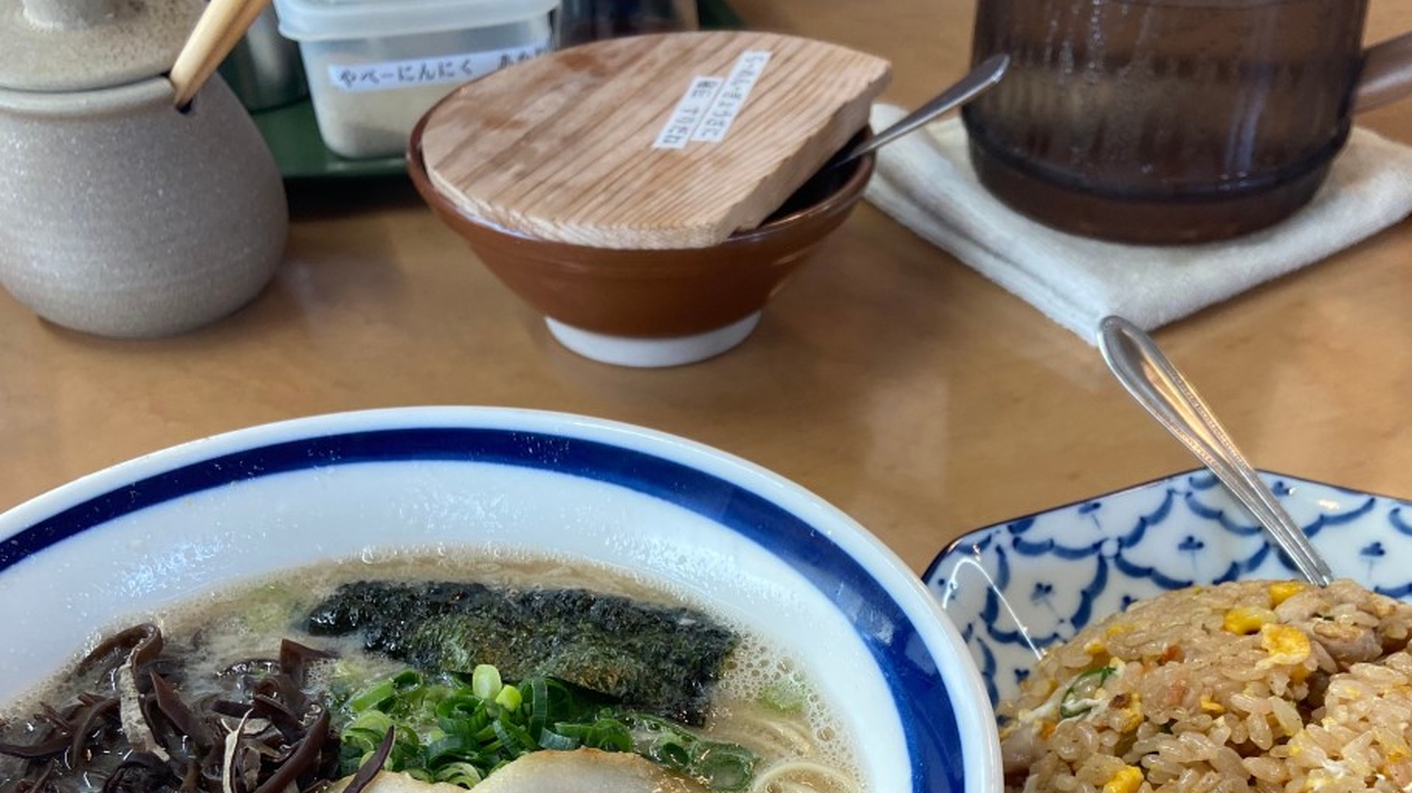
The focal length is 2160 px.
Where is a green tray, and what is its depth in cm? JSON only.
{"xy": [323, 161], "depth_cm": 70.4}
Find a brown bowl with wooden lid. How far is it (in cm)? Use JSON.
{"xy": [642, 188], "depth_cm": 58.6}
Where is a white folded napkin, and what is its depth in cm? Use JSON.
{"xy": [1133, 271], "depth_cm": 64.8}
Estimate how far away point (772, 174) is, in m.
0.58
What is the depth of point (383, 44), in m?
0.68
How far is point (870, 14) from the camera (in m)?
0.85
